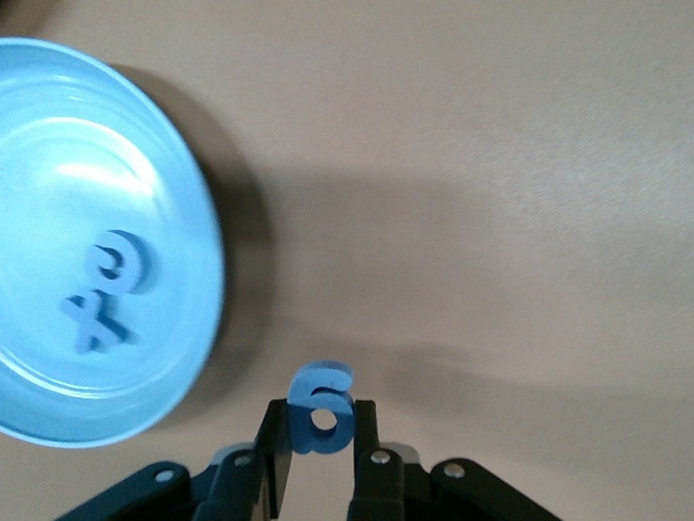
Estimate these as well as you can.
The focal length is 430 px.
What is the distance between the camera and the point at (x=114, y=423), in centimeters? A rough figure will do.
The depth is 22 centimeters.
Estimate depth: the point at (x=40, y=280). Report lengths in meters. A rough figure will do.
The camera is 0.24 meters from the point at (x=40, y=280).
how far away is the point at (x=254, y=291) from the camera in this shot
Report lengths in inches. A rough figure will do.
Maybe 8 inches.
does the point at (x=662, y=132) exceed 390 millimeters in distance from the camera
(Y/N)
N
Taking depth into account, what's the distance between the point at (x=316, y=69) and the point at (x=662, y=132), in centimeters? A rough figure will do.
They're about 15 centimeters apart.
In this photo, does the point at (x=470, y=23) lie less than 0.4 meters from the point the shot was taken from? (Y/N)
Y
